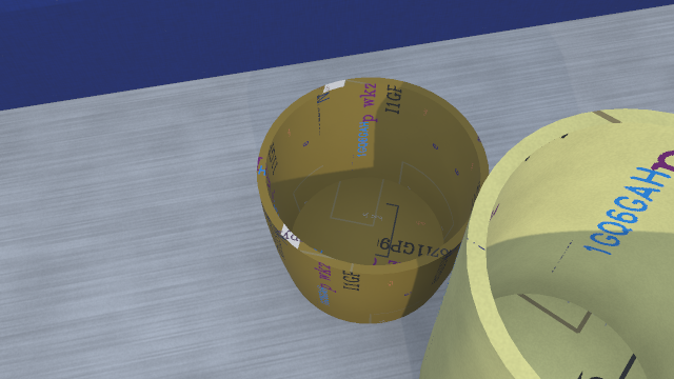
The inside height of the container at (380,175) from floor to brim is 60 mm.
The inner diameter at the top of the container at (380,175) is 76 mm.
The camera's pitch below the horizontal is 59 degrees.
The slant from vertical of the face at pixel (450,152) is 4 degrees.
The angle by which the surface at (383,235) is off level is 0 degrees.
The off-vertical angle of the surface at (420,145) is 5 degrees.
